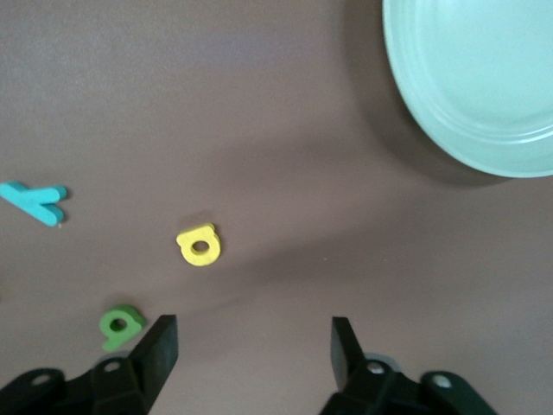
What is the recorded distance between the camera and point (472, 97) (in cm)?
20.1

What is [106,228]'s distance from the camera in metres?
0.210

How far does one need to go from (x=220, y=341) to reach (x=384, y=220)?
14.6 cm

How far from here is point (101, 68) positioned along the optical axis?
7.23 inches

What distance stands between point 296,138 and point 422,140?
0.081m

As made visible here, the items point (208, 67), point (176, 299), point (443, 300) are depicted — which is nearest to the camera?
point (208, 67)

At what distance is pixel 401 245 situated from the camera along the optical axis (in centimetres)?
23.4

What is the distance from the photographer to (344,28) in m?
0.188

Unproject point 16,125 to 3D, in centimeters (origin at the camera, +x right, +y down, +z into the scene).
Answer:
(-14.9, -4.7, 18.8)

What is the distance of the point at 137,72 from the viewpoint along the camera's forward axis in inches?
7.31

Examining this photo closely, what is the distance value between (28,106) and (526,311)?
14.63 inches

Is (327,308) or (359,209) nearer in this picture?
(359,209)

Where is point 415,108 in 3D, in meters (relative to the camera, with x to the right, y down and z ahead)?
(0.075, -0.055, 0.182)

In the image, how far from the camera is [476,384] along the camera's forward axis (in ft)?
0.919

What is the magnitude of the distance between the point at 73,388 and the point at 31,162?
0.475ft

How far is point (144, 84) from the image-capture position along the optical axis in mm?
188

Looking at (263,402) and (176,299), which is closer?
(176,299)
